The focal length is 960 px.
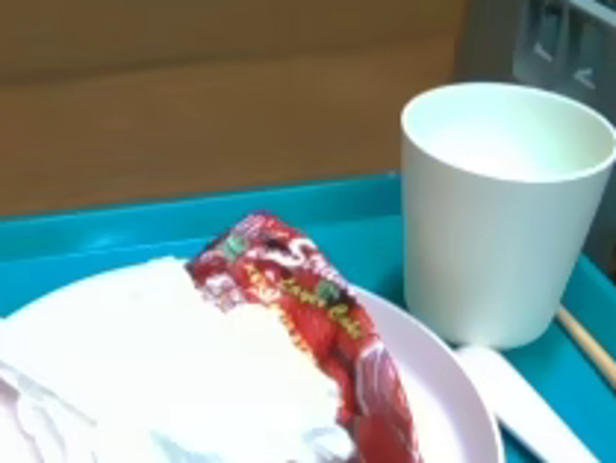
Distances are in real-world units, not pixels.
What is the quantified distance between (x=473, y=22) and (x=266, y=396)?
29.4cm

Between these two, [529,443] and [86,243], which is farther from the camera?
[86,243]

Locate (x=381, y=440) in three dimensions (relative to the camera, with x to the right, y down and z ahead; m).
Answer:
(0.021, 0.063, 0.297)

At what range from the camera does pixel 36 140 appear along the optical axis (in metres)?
0.521

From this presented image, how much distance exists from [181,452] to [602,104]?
0.263 m

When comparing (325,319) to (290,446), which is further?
(325,319)

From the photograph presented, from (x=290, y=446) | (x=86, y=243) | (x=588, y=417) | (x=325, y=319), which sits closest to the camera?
(x=290, y=446)

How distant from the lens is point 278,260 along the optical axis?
33.8 cm

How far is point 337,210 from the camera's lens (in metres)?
0.460

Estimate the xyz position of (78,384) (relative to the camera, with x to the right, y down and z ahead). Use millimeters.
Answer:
(-73, 48, 299)

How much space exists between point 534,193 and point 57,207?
0.240 m

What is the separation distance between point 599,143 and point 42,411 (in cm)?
21.6

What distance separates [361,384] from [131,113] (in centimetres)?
29.6

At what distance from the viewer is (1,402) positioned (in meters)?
0.328

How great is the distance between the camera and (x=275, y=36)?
24.49 inches

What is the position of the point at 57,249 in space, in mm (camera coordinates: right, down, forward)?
(-114, 8, 423)

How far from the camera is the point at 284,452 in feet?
0.854

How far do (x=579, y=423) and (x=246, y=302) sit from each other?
0.414 feet

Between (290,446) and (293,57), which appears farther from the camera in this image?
(293,57)

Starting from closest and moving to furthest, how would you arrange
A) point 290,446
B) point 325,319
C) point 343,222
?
point 290,446, point 325,319, point 343,222

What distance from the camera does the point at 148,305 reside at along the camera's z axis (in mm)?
321

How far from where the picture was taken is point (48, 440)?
1.002 ft

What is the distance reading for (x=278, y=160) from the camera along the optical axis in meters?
0.513
